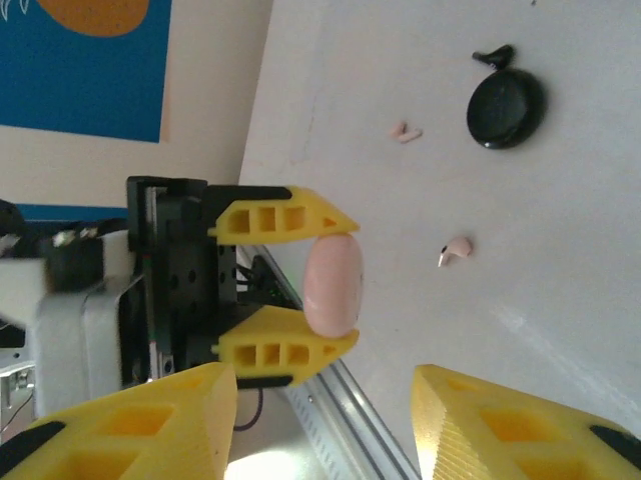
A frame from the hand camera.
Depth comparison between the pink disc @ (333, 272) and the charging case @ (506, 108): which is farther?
charging case

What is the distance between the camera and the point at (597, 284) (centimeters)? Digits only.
21.1

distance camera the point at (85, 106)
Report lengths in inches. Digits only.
23.2

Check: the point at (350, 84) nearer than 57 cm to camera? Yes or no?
Yes.

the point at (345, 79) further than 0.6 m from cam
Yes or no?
No.

